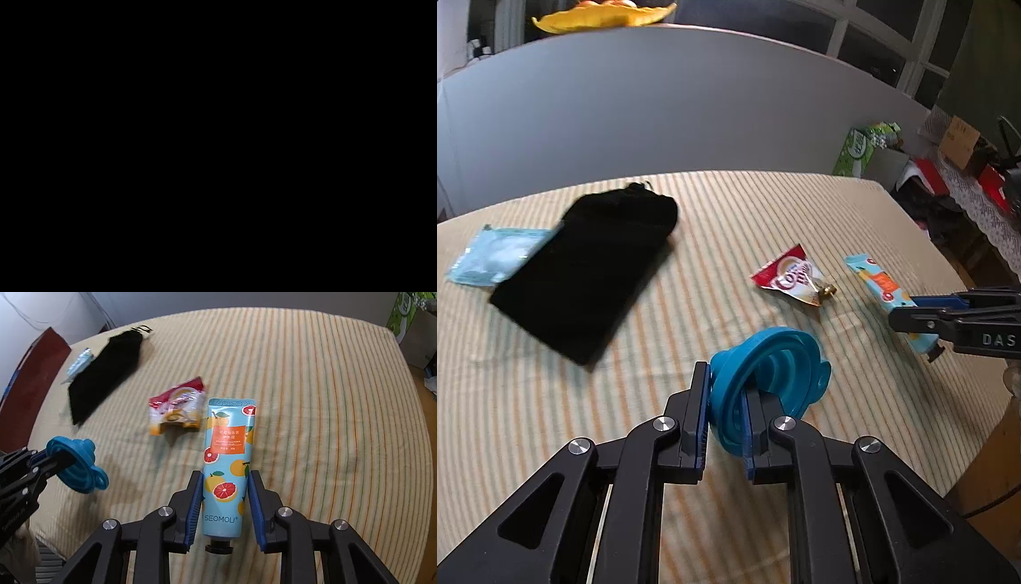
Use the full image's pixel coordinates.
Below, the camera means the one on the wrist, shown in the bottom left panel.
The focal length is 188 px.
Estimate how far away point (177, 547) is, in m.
0.067
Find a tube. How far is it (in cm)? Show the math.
Position in the image: (228, 460)
Endpoints: (202, 473), (247, 477)
Span in pixels = √((247 − 202)² + (477 − 473)²) = 45 px
True span ≈ 3.1 cm
Depth = focal length × true span / span in pixels = 188 × 3.1 / 45 = 13.0 cm
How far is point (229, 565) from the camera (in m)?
0.126
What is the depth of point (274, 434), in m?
0.164
